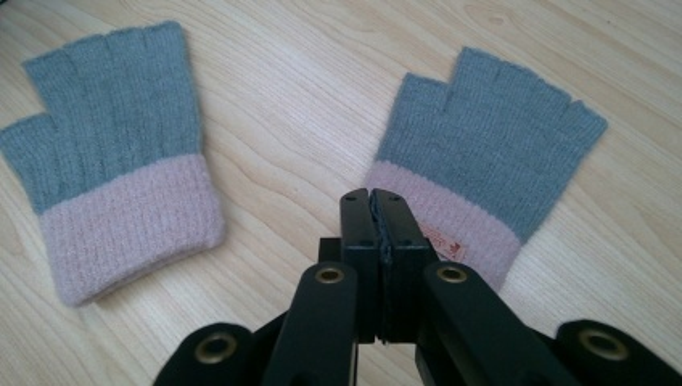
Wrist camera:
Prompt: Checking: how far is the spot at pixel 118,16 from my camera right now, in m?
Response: Around 0.231 m.

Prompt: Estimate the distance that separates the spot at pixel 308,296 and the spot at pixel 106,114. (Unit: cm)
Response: Around 19.2 cm.

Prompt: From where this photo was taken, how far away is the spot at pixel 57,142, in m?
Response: Around 0.191 m.

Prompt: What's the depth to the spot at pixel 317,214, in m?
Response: Around 0.189 m.

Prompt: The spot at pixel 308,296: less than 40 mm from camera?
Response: No.

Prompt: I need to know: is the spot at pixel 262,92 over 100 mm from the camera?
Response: Yes.

